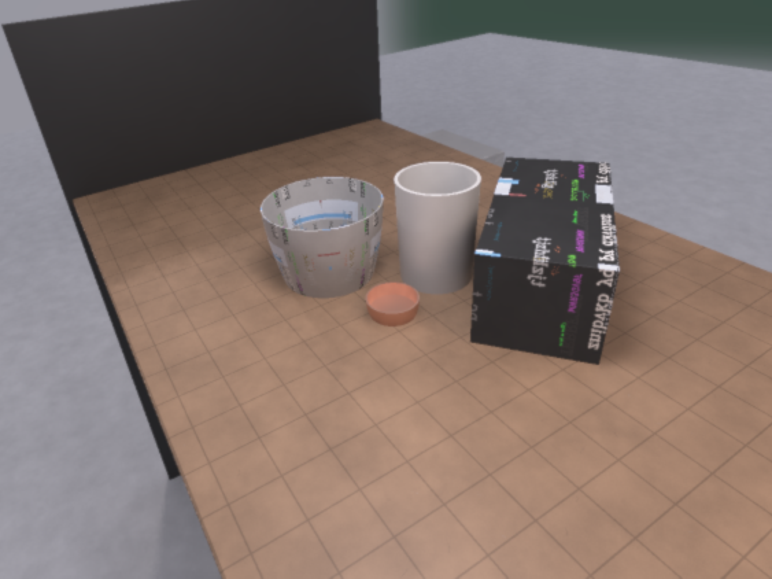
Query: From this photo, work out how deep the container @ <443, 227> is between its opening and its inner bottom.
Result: Roughly 129 millimeters.
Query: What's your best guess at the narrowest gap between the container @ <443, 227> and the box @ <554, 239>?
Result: Roughly 15 millimeters.
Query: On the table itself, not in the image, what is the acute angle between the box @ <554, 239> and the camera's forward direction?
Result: Roughly 18°.
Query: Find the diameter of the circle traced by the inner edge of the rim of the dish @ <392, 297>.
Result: Roughly 57 millimeters.
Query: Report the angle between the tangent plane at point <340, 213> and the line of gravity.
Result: Roughly 9°.
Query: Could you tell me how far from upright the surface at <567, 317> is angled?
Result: Roughly 0°.
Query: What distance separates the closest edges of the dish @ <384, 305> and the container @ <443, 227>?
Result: Roughly 19 millimeters.
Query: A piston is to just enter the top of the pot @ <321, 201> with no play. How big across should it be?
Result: Roughly 146 millimeters.
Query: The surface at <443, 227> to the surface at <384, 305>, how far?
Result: Roughly 113 millimeters.
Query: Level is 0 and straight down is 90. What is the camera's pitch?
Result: Roughly 35°.
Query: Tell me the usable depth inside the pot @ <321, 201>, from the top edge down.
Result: Roughly 99 millimeters.
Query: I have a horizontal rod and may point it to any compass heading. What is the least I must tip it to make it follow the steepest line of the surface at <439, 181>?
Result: Roughly 88°.
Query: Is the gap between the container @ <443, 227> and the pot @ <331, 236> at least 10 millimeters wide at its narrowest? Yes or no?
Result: Yes.
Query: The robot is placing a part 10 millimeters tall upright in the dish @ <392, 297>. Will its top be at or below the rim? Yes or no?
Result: Yes.
